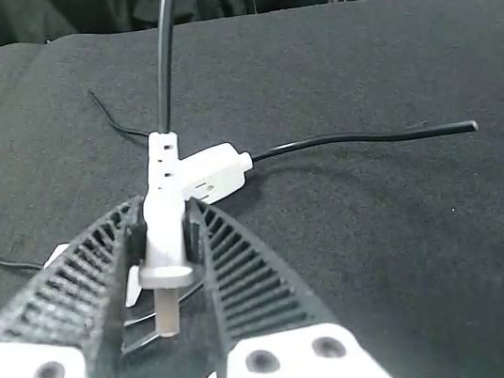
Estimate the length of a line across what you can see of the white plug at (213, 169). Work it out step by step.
Physical size ≈ 3.1 cm
Opposite edges: (204, 149), (225, 196)
Size in the image = √((225 - 204)² + (196 - 149)²) = 51 px
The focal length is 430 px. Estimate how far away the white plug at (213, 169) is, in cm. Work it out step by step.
Depth = focal length × physical size / size in the image = 430 × 3.1 / 51 = 26.1 cm
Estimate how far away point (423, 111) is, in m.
0.270
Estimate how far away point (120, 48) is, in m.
0.425
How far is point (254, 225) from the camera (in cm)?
24.5
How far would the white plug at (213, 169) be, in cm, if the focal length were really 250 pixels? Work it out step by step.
Depth = focal length × physical size / size in the image = 250 × 3.1 / 51 = 15.2 cm
